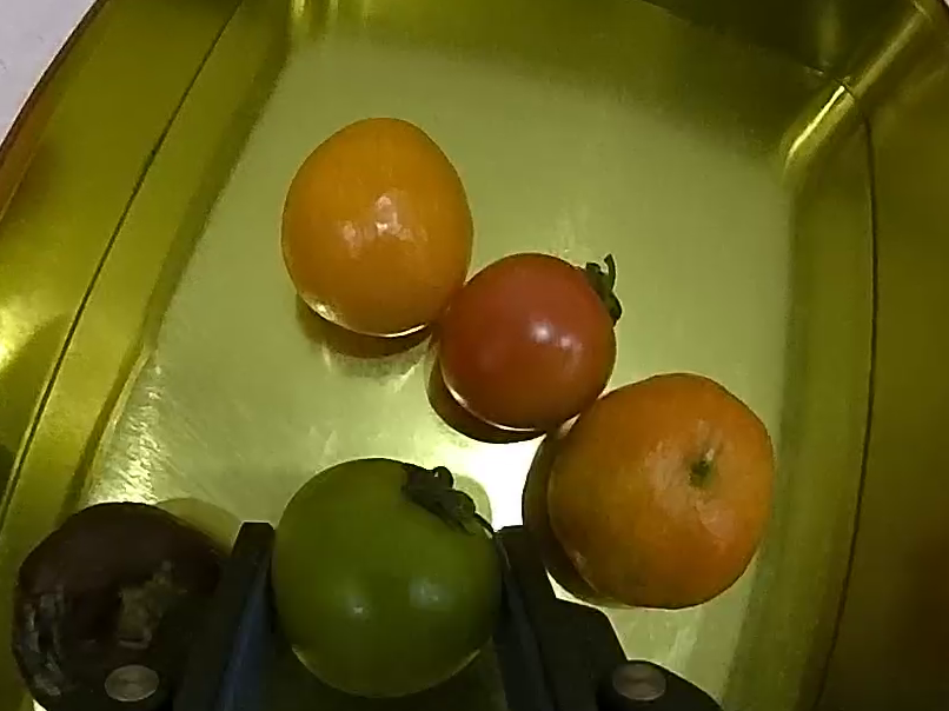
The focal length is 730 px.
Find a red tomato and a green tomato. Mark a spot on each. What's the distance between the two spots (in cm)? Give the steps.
Red tomato: pixel (528, 338), depth ≈ 11.9 cm
Green tomato: pixel (386, 579), depth ≈ 9.6 cm
Gap across the image ≈ 4.1 cm
Depth gap = 11.9 − 9.6 = 2.3 cm
Distance = √(gap across the image² + depth gap²) = √(4.1² + 2.3²) = 4.7 cm
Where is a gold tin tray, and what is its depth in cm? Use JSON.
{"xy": [922, 220], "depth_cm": 13.4}
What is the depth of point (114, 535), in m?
0.110
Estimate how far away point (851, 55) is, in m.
0.158
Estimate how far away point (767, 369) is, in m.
0.146
